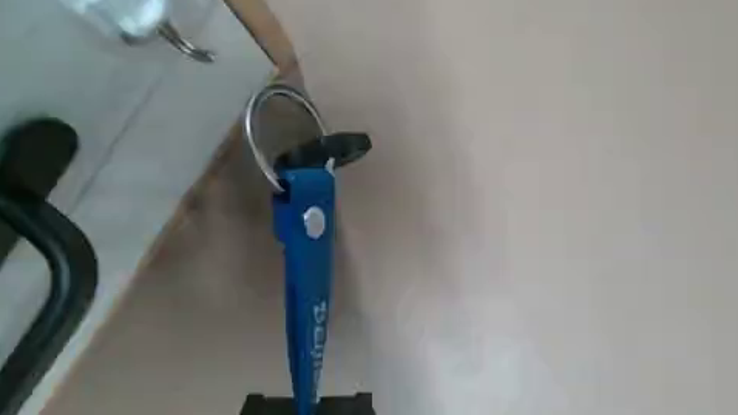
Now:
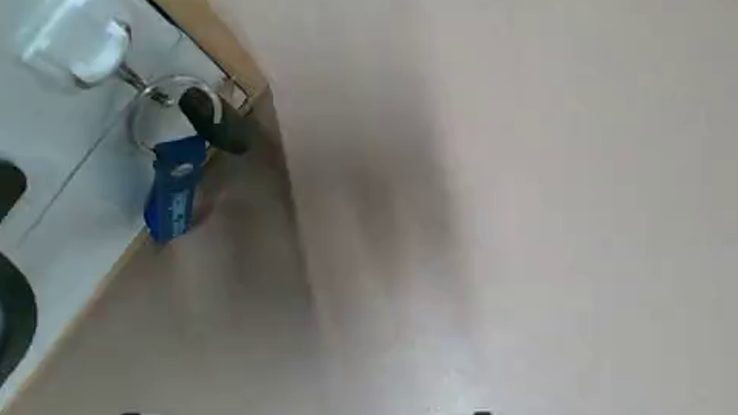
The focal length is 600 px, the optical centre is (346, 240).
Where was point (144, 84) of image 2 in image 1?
[184, 43]
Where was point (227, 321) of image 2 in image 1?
[269, 287]
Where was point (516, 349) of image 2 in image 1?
[559, 301]
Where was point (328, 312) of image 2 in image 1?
[368, 273]
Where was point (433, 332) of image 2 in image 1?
[474, 288]
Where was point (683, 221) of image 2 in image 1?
[726, 163]
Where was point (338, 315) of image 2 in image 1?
[379, 276]
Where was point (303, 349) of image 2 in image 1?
[345, 311]
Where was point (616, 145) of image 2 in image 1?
[654, 90]
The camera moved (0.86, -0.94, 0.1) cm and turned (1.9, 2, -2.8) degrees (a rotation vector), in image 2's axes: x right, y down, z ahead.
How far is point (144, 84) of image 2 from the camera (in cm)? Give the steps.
Same point in image 1: (184, 43)
Lens distortion: small
Corrected for the turn = (184, 43) rotated by (-1.9, -2, 2.8) degrees = (173, 55)
Disparity in x = 173 - 144 = 29 px
Pixels from centre = 173 - 346 = -173 px
Depth = (focal length * move right - pixels from centre * move ahead) / disparity = (600 * 0.86 - (-173) * 0.1) / 29 = (516 - (-17.3)) / 29 = 533.3 / 29 = 18.4 cm
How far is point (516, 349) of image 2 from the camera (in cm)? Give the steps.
Same point in image 1: (559, 301)
Lens distortion: small
Corrected for the turn = (559, 301) rotated by (-1.9, -2, 2.8) degrees = (533, 330)
Disparity in y = 330 - 349 = -19 px
Pixels from centre = 330 - 240 = 90 px
Depth = (focal length * move down - pixels from centre * move ahead) / disparity = (600 * (-0.94) - 90 * 0.1) / (-19) = (-564 - 9) / (-19) = -573 / (-19) = 30.2 cm
